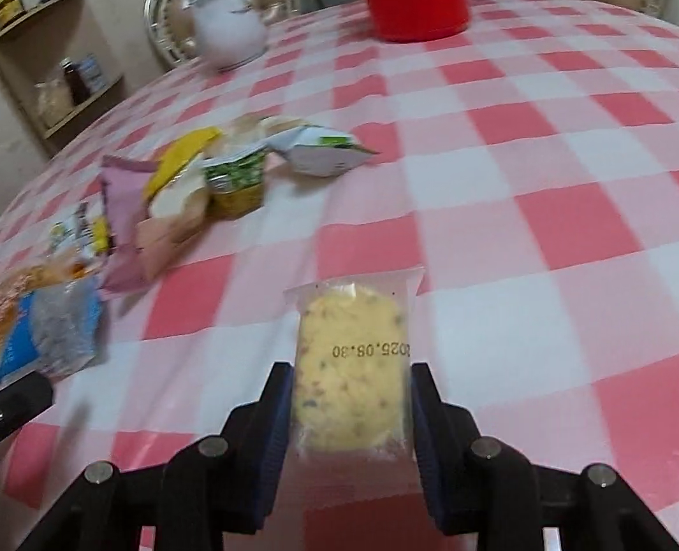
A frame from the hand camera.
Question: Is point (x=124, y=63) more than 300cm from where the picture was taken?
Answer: No

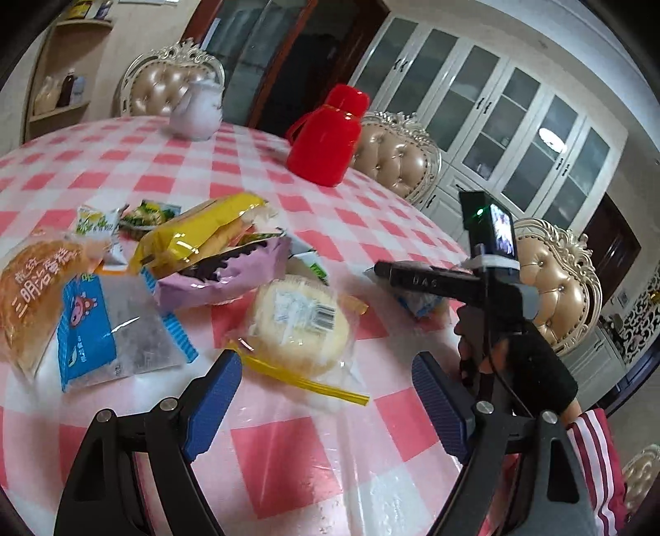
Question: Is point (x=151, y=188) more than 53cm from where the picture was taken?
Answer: No

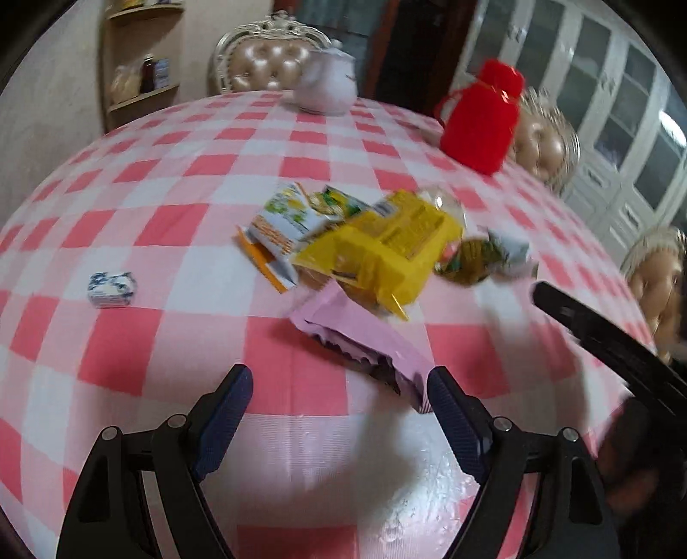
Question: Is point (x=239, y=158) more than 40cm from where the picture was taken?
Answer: No

